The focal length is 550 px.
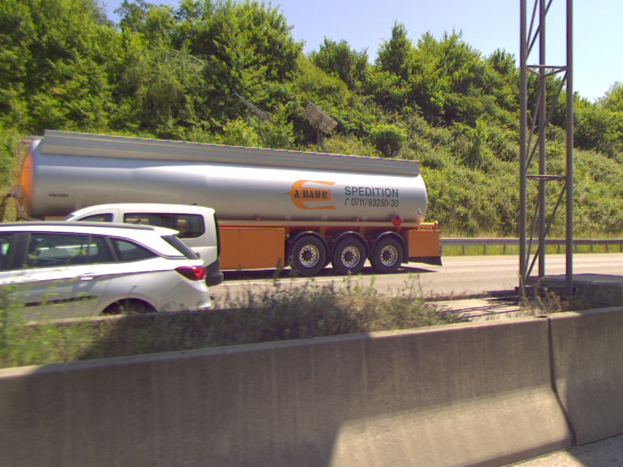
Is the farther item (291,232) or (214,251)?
(291,232)

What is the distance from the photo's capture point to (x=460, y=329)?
350cm

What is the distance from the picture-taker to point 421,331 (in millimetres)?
3368

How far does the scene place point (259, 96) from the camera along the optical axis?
34.2 metres

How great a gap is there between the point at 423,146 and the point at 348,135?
5.09 metres

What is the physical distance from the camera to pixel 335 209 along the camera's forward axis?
52.3 feet

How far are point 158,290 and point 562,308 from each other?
4.46 metres

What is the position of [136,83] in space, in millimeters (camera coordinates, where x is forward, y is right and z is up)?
(31565, -9524, 7992)

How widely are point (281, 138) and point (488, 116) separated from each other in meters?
18.6

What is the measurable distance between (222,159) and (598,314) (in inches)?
469

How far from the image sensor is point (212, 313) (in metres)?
4.22

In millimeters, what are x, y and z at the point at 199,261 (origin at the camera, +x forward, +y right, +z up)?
(6998, -1363, -325)

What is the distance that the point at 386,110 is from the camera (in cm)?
3887

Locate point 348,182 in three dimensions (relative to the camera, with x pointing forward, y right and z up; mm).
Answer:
(16026, 1095, 1442)

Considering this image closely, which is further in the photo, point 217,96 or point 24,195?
point 217,96

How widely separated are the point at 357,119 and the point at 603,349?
110ft

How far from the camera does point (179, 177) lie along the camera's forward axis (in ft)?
46.4

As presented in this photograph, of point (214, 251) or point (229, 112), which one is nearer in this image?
point (214, 251)

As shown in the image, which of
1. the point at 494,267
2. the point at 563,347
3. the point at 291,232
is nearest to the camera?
the point at 563,347

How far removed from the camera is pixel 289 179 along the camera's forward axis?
15271 mm

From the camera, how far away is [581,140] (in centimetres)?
4718

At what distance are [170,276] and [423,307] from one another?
3.78 metres

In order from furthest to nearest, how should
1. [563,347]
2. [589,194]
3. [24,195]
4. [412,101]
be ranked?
[412,101] > [589,194] > [24,195] > [563,347]
